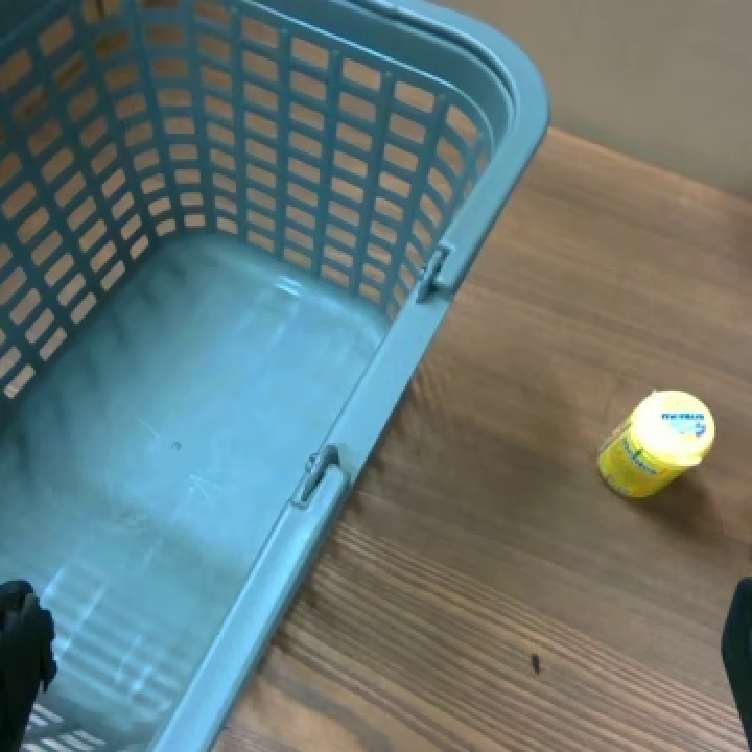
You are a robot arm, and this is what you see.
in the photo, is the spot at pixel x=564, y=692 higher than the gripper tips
No.
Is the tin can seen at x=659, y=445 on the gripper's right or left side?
It's right for the tin can seen at x=659, y=445.
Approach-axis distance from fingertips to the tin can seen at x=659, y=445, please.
Around 334 mm forward.
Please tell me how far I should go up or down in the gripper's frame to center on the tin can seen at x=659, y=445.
The gripper should go 180 mm down.
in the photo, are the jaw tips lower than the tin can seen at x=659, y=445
Yes.
